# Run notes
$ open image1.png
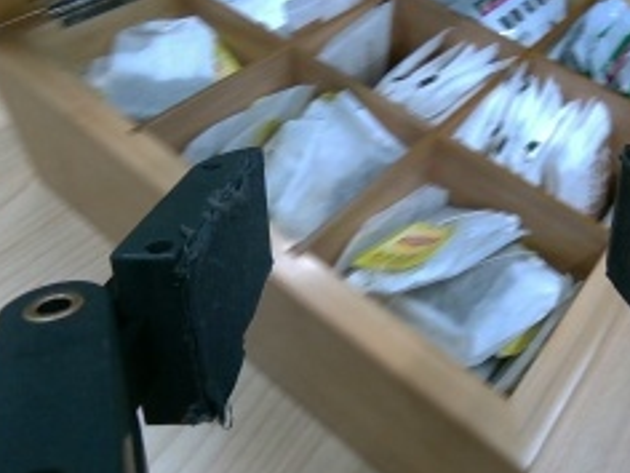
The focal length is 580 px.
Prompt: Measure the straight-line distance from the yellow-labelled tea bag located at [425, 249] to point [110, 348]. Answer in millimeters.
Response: 113 millimeters

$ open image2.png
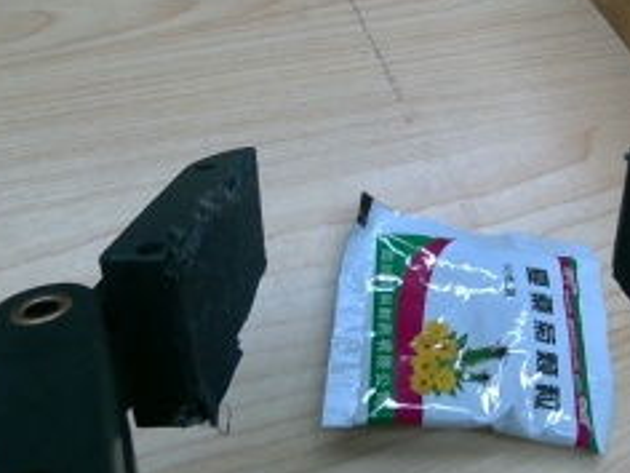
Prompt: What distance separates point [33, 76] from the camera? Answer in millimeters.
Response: 208 millimeters

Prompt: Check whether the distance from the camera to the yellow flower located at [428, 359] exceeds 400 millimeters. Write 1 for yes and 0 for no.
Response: 0

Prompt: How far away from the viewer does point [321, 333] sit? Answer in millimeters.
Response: 167 millimeters

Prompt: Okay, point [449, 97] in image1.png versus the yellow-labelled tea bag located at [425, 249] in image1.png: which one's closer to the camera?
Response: The yellow-labelled tea bag located at [425, 249] in image1.png

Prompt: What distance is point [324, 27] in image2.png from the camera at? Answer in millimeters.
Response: 229 millimeters

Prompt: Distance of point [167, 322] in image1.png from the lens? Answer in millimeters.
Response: 83 millimeters

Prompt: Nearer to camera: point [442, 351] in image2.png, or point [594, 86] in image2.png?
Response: Point [442, 351] in image2.png

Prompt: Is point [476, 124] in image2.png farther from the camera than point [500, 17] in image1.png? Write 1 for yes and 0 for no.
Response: 0

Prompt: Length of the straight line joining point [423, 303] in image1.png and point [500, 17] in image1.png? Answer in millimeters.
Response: 153 millimeters

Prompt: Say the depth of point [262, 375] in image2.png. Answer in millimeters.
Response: 161 millimeters

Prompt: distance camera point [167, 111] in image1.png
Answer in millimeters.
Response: 199 millimeters

